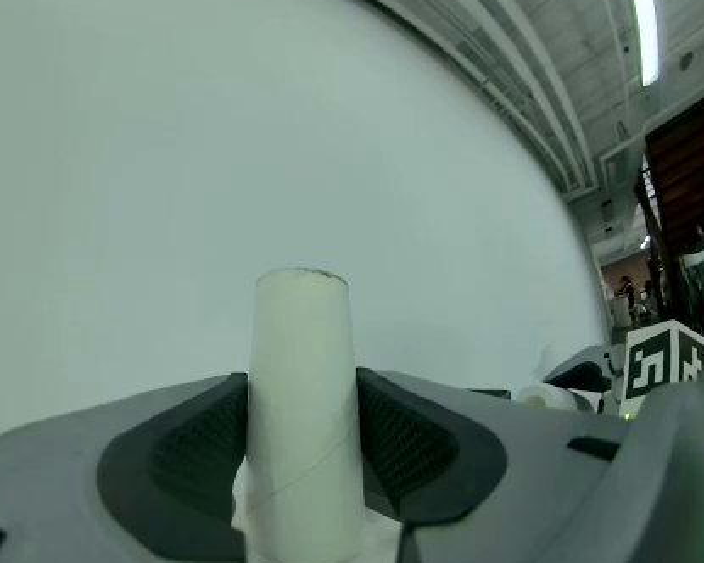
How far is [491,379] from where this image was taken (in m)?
0.454

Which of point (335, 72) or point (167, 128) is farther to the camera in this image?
point (335, 72)

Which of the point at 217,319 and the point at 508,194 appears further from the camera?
the point at 508,194

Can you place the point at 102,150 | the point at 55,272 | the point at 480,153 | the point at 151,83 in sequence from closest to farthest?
the point at 55,272
the point at 102,150
the point at 151,83
the point at 480,153

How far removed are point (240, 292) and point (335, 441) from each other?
0.159 metres

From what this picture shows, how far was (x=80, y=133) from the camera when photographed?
13.7 cm

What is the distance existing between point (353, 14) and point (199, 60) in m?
0.860

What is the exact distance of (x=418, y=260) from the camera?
39.6 cm

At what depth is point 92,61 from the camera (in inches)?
5.61

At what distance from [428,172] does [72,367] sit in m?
0.615

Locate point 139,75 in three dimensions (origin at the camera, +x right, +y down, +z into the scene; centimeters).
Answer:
(-25.4, -25.7, 18.5)

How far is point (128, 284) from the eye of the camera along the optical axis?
0.155 meters

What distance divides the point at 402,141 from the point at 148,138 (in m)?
0.468

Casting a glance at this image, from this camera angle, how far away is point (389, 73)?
610mm

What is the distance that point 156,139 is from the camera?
191mm

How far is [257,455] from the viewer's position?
96mm

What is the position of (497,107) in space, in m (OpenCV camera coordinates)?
(1.117, -1.186, 1.546)
